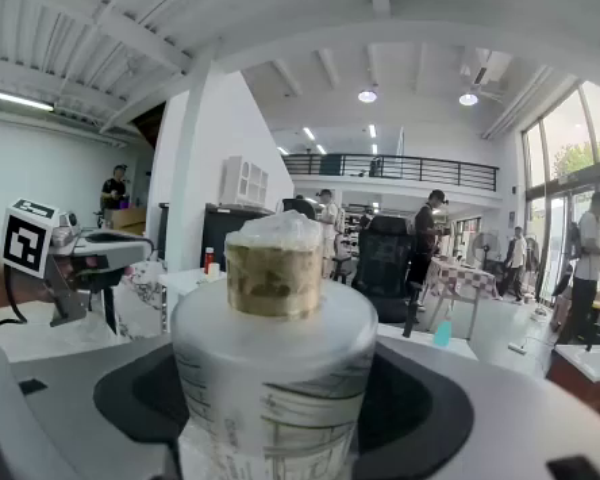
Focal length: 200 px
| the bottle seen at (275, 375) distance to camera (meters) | 0.05 |
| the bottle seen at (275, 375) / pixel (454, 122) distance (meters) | 8.15 |
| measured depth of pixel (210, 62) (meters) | 1.40 |
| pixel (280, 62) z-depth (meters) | 4.82 |
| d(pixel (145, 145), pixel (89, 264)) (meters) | 5.31 |
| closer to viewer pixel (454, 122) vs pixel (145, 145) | pixel (145, 145) |
